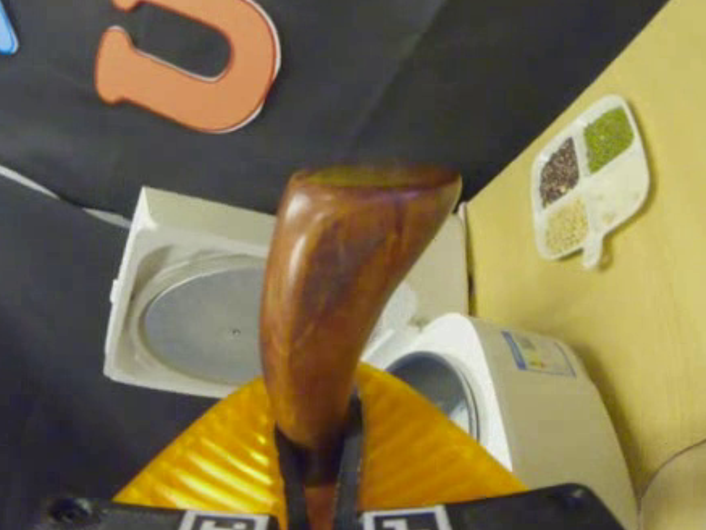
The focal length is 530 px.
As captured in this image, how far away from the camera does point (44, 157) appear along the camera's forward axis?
2.621ft

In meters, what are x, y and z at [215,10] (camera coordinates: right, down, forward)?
(-0.175, -0.366, 0.573)

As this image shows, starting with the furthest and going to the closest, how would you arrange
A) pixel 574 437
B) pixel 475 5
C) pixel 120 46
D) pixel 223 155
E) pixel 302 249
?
1. pixel 223 155
2. pixel 120 46
3. pixel 475 5
4. pixel 574 437
5. pixel 302 249

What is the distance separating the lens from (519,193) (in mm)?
654

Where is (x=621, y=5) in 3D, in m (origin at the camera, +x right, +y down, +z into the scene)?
(0.348, -0.339, 0.505)

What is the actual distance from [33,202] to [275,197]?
18.62 inches

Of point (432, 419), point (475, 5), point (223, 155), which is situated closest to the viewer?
point (432, 419)

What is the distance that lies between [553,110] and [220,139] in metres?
0.49

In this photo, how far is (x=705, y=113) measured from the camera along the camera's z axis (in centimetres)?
38.3

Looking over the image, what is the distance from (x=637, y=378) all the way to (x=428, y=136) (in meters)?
0.48

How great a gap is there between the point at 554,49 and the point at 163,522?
26.79 inches

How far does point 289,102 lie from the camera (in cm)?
68.1

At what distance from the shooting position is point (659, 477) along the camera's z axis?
1.032 feet

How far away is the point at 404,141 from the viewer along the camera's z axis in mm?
720

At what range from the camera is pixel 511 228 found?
0.64 m

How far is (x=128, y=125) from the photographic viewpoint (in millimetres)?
735

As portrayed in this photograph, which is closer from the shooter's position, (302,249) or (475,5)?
(302,249)

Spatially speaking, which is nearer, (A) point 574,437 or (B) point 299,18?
(A) point 574,437

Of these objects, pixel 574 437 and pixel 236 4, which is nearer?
pixel 574 437

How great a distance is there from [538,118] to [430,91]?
0.539 ft

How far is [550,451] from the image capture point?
0.29 m

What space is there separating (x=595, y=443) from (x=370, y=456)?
0.29 metres

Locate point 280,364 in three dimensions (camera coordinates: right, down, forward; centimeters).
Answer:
(-1.3, 2.2, 9.6)
